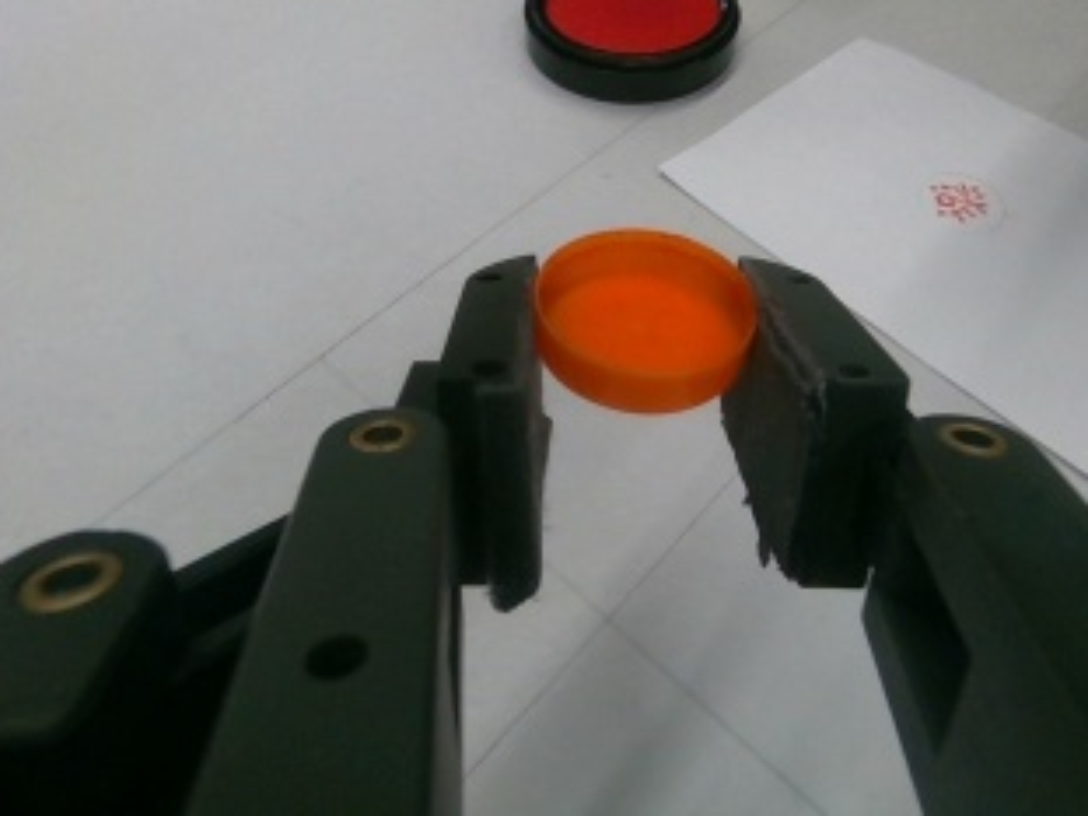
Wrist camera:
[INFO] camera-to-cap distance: 9 centimeters
